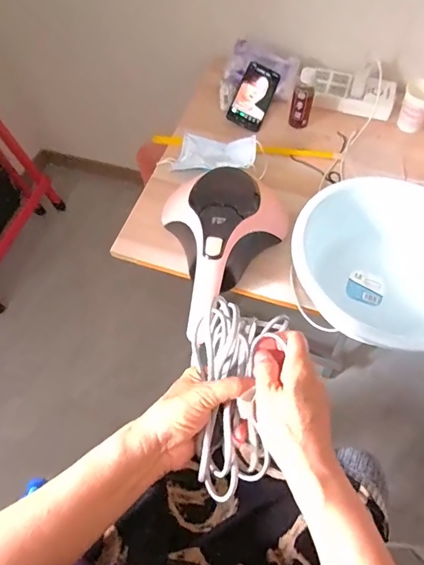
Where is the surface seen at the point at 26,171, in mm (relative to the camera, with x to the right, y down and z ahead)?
(-631, -379, 1396)

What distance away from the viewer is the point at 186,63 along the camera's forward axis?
1363 millimetres

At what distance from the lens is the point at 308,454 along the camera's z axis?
0.31 meters

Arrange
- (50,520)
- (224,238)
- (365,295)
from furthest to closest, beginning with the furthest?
(365,295), (224,238), (50,520)

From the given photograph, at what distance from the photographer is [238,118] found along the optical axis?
0.89m

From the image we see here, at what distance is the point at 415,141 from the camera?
883 millimetres

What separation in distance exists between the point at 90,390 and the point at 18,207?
659mm

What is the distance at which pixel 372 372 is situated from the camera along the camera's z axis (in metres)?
1.17

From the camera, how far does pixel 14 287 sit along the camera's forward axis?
52.22 inches

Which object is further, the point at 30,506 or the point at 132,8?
the point at 132,8

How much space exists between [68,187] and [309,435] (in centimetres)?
136.6

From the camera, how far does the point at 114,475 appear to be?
1.118 ft

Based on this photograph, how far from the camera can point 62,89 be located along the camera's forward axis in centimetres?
134.8

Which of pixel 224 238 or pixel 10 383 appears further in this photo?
pixel 10 383

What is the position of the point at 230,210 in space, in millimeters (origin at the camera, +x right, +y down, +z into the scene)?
(27, -108, 617)

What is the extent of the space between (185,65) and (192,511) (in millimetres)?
1313

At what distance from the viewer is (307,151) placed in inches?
33.86

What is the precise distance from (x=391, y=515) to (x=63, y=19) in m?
1.64

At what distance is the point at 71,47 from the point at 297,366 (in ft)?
4.24

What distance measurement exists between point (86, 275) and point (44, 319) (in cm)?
18.7

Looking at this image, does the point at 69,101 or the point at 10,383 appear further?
the point at 69,101

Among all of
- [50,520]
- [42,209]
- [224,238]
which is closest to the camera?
[50,520]

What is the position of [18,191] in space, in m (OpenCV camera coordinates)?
(-0.640, -0.302, 1.357)
